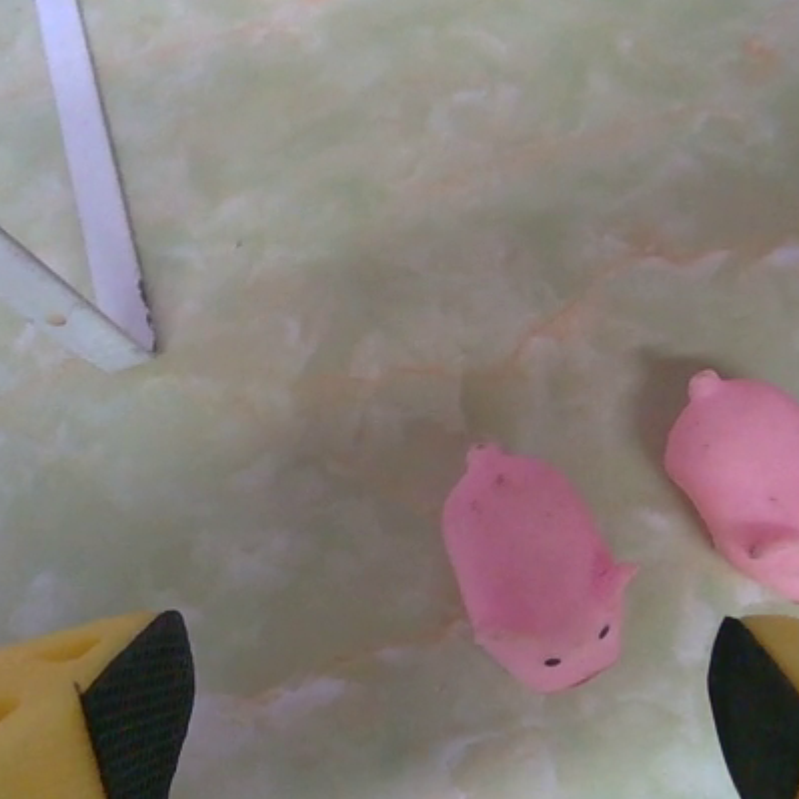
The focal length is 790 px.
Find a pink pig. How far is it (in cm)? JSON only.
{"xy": [539, 577], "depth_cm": 14.7}
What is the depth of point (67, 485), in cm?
18.2
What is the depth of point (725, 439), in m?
0.15
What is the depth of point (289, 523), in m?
0.18
